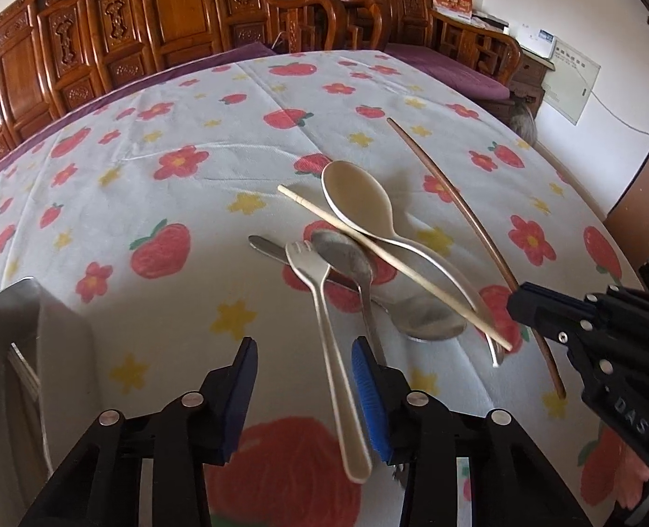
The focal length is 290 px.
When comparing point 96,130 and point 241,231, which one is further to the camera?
point 96,130

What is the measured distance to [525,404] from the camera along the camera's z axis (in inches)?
5.23

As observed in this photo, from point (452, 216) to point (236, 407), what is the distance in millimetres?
207

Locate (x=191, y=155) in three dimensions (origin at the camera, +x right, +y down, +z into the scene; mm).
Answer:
(-128, -107, 246)

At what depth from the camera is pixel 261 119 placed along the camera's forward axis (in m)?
0.29

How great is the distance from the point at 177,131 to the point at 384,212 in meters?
0.25

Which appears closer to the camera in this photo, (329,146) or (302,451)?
(302,451)

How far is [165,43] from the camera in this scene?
2.322 feet

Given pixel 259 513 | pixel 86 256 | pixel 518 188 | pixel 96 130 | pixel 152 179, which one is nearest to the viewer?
pixel 259 513

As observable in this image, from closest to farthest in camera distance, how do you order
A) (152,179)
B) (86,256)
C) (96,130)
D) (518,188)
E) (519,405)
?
(519,405) < (86,256) < (152,179) < (518,188) < (96,130)

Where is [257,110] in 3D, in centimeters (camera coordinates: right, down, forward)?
(-7.5, -18.1, 29.9)

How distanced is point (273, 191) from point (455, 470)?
211 mm

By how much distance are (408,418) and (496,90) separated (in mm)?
1134

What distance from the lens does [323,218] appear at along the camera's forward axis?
0.20 m

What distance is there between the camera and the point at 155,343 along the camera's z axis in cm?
14.3

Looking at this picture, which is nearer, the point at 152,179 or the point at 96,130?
the point at 152,179

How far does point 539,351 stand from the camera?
0.15 metres

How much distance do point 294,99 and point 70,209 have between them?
291 mm

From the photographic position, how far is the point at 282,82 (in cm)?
35.7

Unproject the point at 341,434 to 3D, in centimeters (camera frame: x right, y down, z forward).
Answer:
(1.0, 8.3, 12.3)

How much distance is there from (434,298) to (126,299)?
199 mm

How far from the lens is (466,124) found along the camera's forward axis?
32.2 cm

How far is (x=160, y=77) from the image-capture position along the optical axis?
2.302 feet
